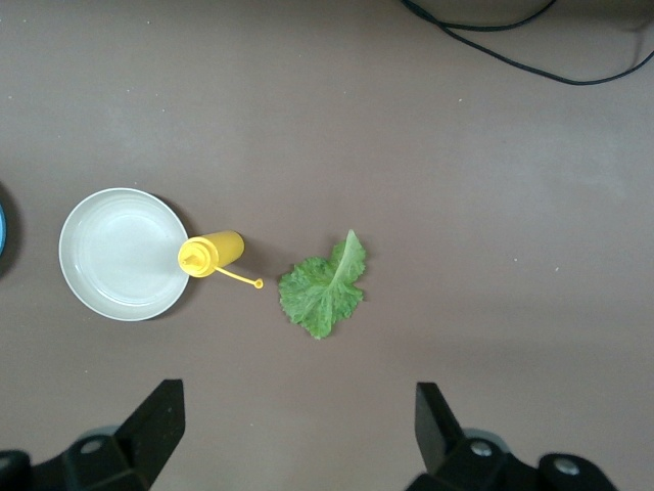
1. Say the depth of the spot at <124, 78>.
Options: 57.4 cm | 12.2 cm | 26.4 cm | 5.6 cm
57.4 cm
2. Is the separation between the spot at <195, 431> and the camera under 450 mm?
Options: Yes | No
No
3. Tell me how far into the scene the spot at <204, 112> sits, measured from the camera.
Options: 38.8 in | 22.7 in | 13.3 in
22.7 in
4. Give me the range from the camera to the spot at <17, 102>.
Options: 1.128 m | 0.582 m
0.582 m
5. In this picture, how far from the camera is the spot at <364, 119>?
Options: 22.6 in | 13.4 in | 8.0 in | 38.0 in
22.6 in
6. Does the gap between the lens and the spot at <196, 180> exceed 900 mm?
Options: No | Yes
No
